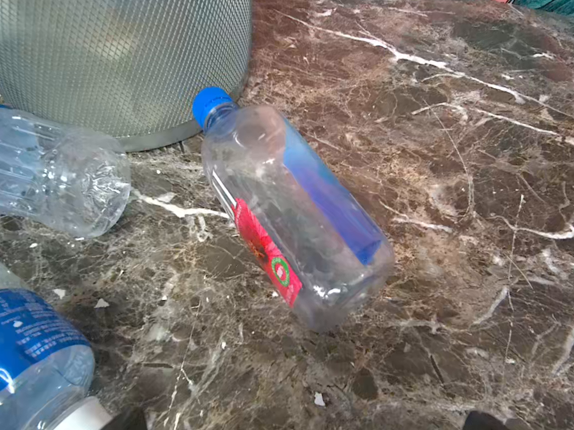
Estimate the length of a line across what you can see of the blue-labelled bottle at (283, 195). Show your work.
Actual size ≈ 6.5 cm
Edge pixels: (239, 232), (323, 163)
Size in pixels = √((323 - 239)² + (232 - 163)²) = 109 px
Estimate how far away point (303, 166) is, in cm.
20.2
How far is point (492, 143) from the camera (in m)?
0.32
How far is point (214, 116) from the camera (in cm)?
23.6
